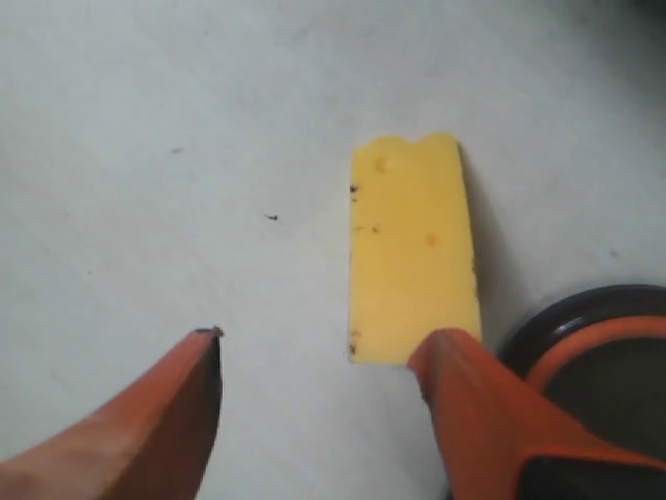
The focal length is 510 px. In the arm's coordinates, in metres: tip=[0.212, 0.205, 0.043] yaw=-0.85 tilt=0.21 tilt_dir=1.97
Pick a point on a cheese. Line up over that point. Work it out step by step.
Cheese: at (412, 280)
Where the gripper would land: (338, 338)
Offset right in the picture ≈ 0.018 m
Offset up in the picture ≈ 0.014 m
Picture right, in the arm's axes = (cos(yaw), sin(yaw)) = (cos(-0.85), sin(-0.85)) = (0.660, -0.751)
Picture up, in the arm's axes = (-sin(yaw), cos(yaw)) = (0.751, 0.660)
Move = offset right × picture right + offset up × picture up = 0.018 × (0.660, -0.751) + 0.014 × (0.751, 0.660) = (0.022, -0.004) m
Target = tip + move = (0.212, 0.205) + (0.022, -0.004) = (0.234, 0.201) m
Distance to move = √(0.022² + (-0.004)²) = 0.022 m
Lined up to begin with (within 0.02 m)? 0.022 ≥ 0.02, so no
